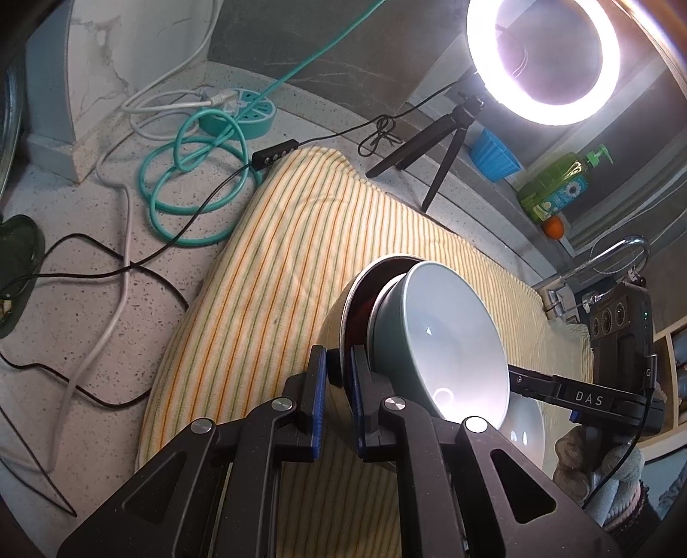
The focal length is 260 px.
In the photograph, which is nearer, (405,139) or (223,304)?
(223,304)

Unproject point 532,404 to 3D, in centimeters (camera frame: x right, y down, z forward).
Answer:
(23.4, 14.5, 23.0)

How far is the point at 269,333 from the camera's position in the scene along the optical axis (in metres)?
0.190

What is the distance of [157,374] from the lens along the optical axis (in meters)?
0.149

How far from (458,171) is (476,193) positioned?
66 millimetres

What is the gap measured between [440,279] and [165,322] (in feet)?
0.697

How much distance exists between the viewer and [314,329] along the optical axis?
0.684ft

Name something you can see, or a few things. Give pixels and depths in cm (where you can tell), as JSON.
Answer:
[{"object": "soap bottle", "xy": [558, 180]}, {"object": "tripod", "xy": [541, 60]}, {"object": "teal cable coil", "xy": [193, 180]}, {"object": "metal bowl", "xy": [343, 317], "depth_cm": 12.3}, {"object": "pale blue-grey bowl", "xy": [446, 339], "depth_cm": 15.2}, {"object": "striped yellow cloth", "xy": [275, 274], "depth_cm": 21.0}]

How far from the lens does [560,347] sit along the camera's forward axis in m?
0.428

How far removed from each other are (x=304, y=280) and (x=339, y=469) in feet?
0.521

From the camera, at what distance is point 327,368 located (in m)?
0.119

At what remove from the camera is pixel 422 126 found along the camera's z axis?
15.67 inches

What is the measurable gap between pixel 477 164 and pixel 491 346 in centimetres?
43.1

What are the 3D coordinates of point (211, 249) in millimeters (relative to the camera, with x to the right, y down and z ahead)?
(-121, -34, 226)

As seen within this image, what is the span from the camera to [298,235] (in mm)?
236

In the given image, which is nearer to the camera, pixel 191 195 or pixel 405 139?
pixel 191 195

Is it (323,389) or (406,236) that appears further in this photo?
(406,236)

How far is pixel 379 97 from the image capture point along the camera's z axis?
346mm
